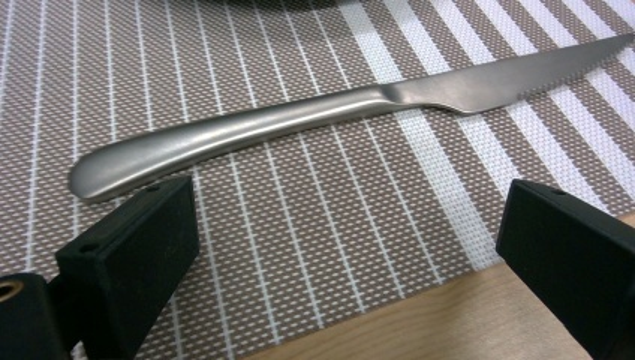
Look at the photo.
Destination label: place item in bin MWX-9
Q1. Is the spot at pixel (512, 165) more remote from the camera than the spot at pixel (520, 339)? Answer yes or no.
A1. Yes.

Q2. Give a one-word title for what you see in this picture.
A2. Tableware

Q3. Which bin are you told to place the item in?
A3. The item should go in bin MWX-9.

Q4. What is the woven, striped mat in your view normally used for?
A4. It is normally used to protect the table and mark a place setting during a meal.

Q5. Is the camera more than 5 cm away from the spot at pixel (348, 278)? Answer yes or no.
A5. Yes.

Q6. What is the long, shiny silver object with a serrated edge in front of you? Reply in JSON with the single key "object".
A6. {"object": "knife"}

